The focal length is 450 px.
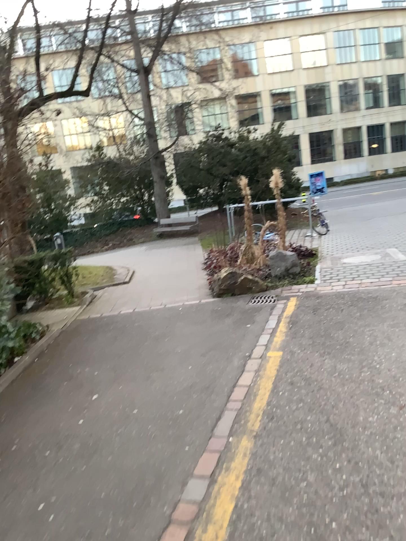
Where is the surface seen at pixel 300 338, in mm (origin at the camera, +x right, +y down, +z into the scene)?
(978, 733, 4461)

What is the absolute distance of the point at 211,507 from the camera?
2.22 m

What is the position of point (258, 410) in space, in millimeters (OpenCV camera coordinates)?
(391, 1016, 3131)

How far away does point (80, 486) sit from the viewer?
2516 millimetres

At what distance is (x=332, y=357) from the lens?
12.6 feet

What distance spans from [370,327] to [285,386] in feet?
4.81

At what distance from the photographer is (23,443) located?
3.07 meters

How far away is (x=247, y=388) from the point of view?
3496 mm

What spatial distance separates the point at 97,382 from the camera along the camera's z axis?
4.01m

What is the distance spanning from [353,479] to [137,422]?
1.53m

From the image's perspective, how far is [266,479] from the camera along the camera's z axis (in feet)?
7.74

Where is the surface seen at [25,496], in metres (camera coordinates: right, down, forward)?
(-0.98, 1.29, 2.48)

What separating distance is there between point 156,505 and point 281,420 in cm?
101

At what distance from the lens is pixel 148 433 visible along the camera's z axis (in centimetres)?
301

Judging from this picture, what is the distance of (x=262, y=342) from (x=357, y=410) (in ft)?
5.47

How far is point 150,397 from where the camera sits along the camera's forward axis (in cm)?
356
